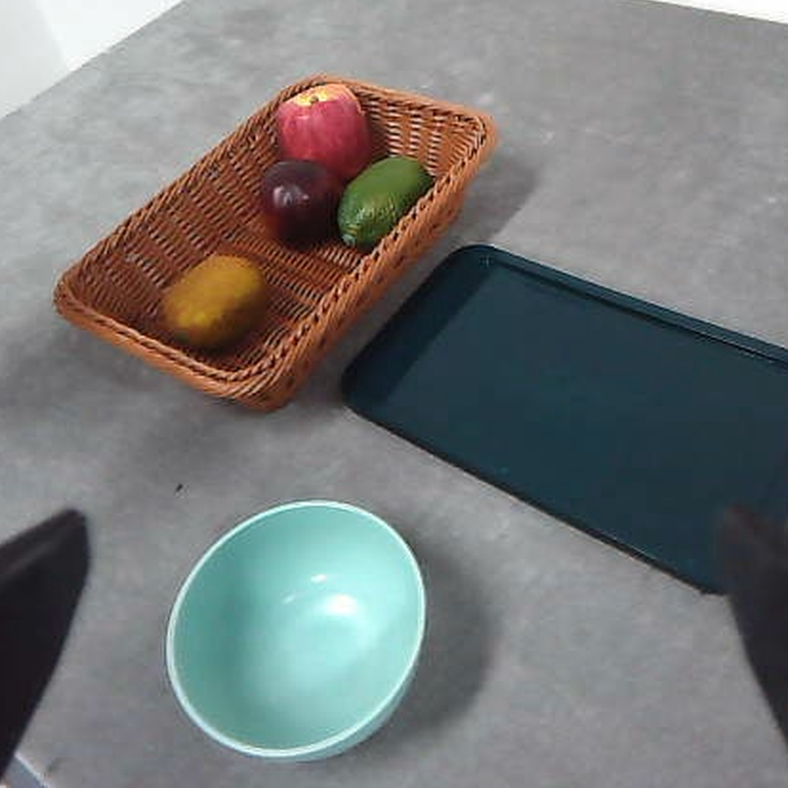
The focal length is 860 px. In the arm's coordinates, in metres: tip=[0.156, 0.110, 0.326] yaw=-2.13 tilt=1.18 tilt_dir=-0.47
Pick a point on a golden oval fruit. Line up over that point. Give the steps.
Golden oval fruit: at (218, 298)
Spot straight below the gripper: below the picture
Error right in the picture ≈ -0.169 m
Error up in the picture ≈ 0.342 m
Picture right, in the arm's axes = (cos(yaw), sin(yaw)) = (cos(-2.13), sin(-2.13)) = (-0.531, -0.848)
Picture up, in the arm's axes = (-sin(yaw), cos(yaw)) = (0.848, -0.531)
Move = error right · picture right + error up · picture up = -0.169 · (-0.531, -0.848) + 0.342 · (0.848, -0.531) = (0.380, -0.038) m
New position = tip + move = (0.156, 0.110) + (0.380, -0.038) = (0.536, 0.072) m
Length of the move = √(0.380² + (-0.038)²) = 0.382 m
Lined up already (within 0.02 m)? 0.382 ≥ 0.02, so no
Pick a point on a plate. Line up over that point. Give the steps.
Plate: at (598, 405)
Spot straight below the gripper: below the picture
Error right in the picture ≈ 0.058 m
Error up in the picture ≈ 0.267 m
Picture right, in the arm's axes = (cos(yaw), sin(yaw)) = (cos(-2.13), sin(-2.13)) = (-0.531, -0.848)
Picture up, in the arm's axes = (-sin(yaw), cos(yaw)) = (0.848, -0.531)
Move = error right · picture right + error up · picture up = 0.058 · (-0.531, -0.848) + 0.267 · (0.848, -0.531) = (0.196, -0.191) m
New position = tip + move = (0.156, 0.110) + (0.196, -0.191) = (0.352, -0.081) m
Length of the move = √(0.196² + (-0.191)²) = 0.274 m
Lined up already (within 0.02 m)? 0.274 ≥ 0.02, so no
